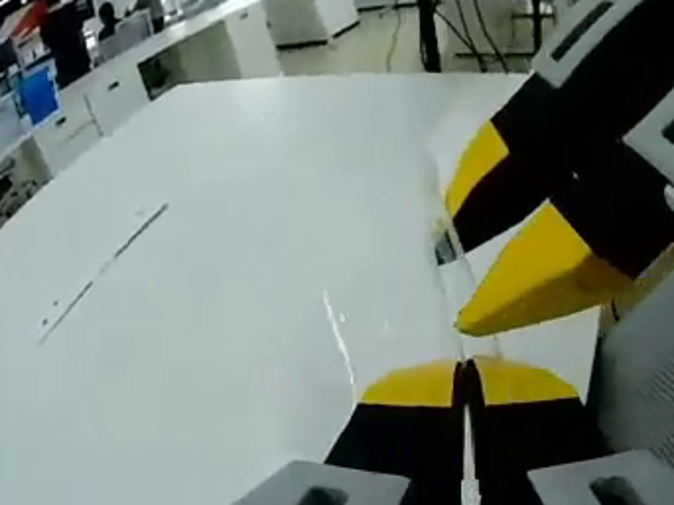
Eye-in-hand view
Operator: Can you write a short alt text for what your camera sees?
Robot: Black-and-yellow gripper fingers meet over a white tabletop in a busy indoor workspace.
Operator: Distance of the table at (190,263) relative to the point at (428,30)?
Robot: about 71.4 cm
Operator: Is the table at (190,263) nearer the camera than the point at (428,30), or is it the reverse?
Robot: the table
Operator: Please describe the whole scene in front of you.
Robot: A large, mostly bare white tabletop fills most of the view, with a dark line and some shiny marks on its surface. Black gripper fingers with yellow tips reach in from the bottom and the right. Beyond the table are white cabinets or desks, dark cables and people at the upper left.
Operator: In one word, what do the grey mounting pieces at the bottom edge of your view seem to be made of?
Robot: Plastic
